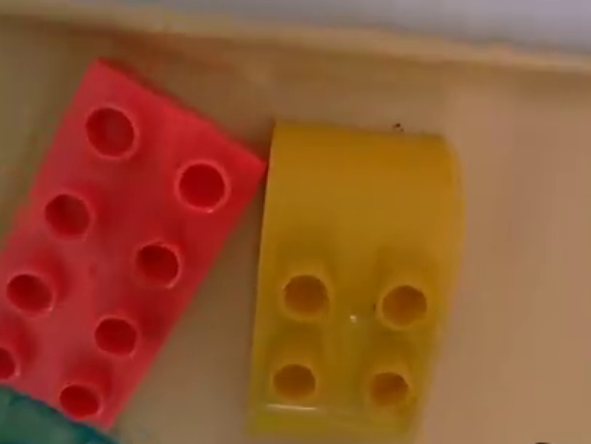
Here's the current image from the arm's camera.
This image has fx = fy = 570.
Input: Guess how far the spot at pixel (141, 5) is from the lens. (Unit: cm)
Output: 10.3 centimetres
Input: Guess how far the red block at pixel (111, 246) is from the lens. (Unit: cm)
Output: 10.0 centimetres
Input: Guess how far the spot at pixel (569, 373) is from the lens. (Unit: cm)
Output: 12.0 centimetres
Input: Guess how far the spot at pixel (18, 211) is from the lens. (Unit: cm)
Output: 10.8 centimetres
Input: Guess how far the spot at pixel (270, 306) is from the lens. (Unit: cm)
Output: 9.7 centimetres
